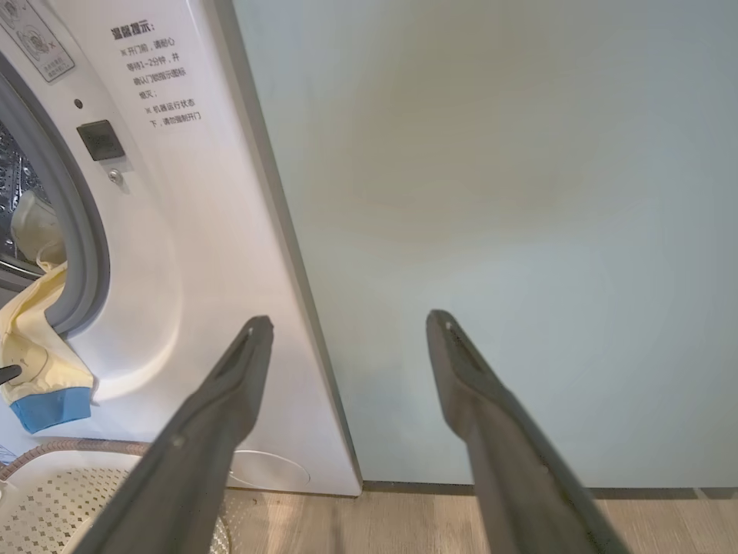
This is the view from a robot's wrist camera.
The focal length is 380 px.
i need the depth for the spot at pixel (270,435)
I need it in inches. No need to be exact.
Looks like 16 in.
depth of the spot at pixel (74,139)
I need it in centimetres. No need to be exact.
Looks like 22 cm.
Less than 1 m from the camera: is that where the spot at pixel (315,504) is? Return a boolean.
True
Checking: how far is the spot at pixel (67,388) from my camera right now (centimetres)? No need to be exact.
It's roughly 37 cm from the lens.
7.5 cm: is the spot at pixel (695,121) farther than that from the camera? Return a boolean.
True
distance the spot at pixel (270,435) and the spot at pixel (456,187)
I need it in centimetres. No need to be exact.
approx 33 cm
